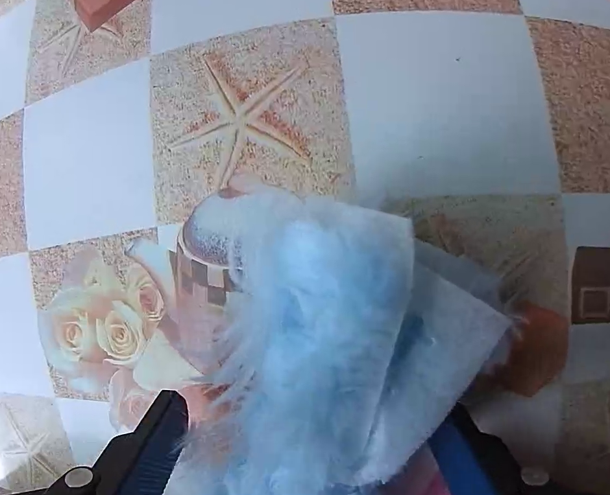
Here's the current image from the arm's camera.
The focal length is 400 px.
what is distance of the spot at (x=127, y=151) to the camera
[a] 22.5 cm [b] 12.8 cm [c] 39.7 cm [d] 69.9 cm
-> [b] 12.8 cm
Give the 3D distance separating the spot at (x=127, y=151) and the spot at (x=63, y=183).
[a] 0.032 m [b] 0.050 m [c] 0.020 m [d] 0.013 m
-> [a] 0.032 m
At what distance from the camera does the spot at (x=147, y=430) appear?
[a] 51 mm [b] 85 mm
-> [b] 85 mm
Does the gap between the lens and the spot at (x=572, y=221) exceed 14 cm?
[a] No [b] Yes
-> [a] No
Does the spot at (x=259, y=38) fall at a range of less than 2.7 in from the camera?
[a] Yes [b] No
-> [b] No
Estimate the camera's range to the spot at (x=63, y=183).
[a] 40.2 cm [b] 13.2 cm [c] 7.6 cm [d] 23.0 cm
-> [b] 13.2 cm
